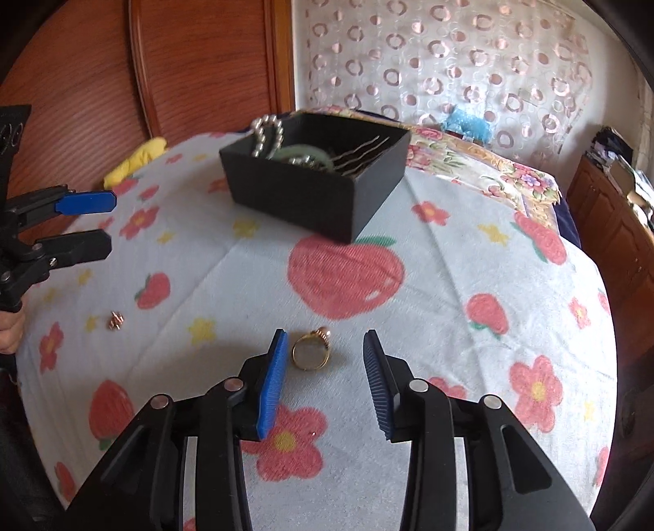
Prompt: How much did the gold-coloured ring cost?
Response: The photo doesn't show what the ring cost, so I can't tell.

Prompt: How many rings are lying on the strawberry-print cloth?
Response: There is one ring lying on the cloth.

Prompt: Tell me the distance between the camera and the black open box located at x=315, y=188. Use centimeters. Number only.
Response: 15.9

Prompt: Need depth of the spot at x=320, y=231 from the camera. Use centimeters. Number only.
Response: 18.8

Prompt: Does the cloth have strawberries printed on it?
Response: Yes, it does.

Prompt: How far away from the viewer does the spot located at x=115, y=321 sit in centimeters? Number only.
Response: 13.9

